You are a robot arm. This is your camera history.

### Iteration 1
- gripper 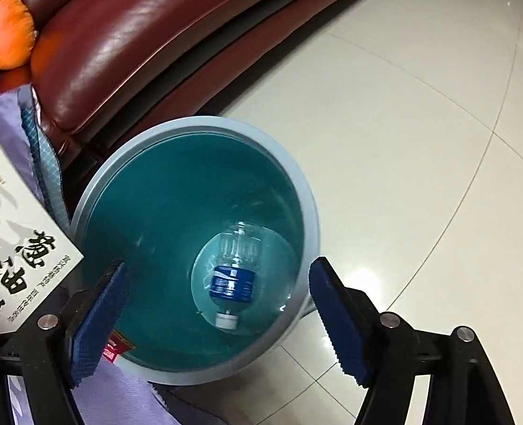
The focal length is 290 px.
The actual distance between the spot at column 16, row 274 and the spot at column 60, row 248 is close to 3.1 cm.
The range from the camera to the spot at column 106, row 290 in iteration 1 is 8.6 cm.

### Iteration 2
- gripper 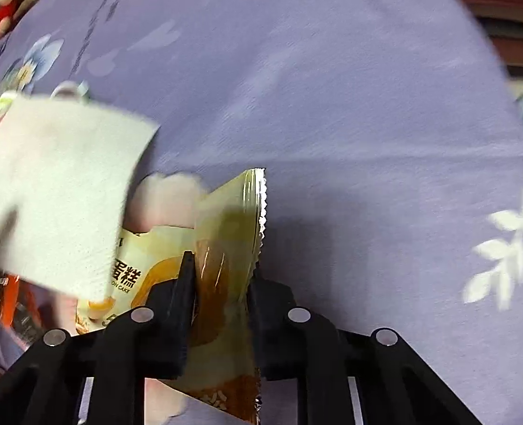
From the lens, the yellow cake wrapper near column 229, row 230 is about 10.5 cm away.
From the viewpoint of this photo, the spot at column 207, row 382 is 9.5 cm away.

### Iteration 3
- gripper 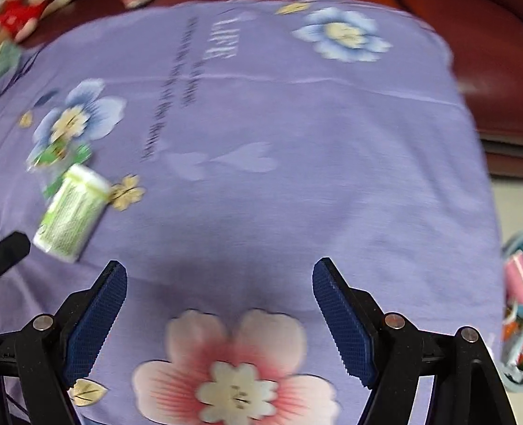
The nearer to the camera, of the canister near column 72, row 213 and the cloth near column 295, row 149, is the canister.
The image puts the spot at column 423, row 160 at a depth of 26.5 cm.
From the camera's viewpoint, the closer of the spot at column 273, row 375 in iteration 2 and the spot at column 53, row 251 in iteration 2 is the spot at column 273, row 375 in iteration 2.
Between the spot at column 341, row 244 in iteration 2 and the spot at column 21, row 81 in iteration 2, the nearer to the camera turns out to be the spot at column 341, row 244 in iteration 2.
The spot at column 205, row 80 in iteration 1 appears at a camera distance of 60.4 cm.
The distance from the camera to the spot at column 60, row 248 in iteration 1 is 13.3 cm.
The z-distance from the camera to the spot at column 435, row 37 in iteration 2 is 14.8 cm.
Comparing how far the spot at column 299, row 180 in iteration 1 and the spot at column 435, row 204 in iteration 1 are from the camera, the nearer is the spot at column 299, row 180 in iteration 1.
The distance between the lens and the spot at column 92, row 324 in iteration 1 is 7.2 cm.
